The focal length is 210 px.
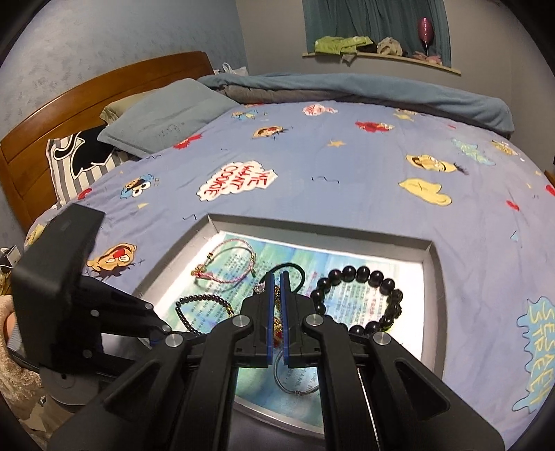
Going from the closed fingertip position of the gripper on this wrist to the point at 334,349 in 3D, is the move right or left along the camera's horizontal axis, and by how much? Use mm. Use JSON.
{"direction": "right", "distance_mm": 19}

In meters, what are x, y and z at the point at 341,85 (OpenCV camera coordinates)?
(0.328, -0.697, 0.843)

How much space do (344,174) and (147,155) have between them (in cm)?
69.8

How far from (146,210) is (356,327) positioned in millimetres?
440

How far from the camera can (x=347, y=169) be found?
0.386 meters

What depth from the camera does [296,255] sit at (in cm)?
24.7

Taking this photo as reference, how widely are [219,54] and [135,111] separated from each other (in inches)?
52.47

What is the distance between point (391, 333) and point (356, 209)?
186 mm

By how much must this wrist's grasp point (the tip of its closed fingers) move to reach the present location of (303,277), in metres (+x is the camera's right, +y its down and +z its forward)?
(0.029, 0.016, 0.090)

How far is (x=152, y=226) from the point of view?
35.6 centimetres

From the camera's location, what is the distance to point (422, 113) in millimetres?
701

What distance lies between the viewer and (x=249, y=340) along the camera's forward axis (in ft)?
0.234

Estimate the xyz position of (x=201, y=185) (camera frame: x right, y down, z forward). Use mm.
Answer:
(-156, -90, 431)

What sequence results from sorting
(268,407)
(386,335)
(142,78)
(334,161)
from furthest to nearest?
(142,78) > (334,161) > (268,407) > (386,335)

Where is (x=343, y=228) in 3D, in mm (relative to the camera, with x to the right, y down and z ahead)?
(74, 1, 221)

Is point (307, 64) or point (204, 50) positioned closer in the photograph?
point (204, 50)

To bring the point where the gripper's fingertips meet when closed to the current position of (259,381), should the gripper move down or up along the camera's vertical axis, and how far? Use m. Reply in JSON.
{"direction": "down", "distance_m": 0.090}

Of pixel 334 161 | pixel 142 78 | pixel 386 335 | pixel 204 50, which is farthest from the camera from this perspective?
pixel 204 50

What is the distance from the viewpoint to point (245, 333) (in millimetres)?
74

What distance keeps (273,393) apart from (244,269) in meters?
0.145

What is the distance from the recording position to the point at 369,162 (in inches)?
15.54

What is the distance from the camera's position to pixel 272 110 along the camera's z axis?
0.849 m

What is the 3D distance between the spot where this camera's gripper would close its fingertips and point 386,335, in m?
0.077

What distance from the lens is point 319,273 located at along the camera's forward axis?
0.724 ft

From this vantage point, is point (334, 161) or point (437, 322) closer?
point (437, 322)

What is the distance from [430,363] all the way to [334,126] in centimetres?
65.9

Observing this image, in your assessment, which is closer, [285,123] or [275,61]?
[285,123]
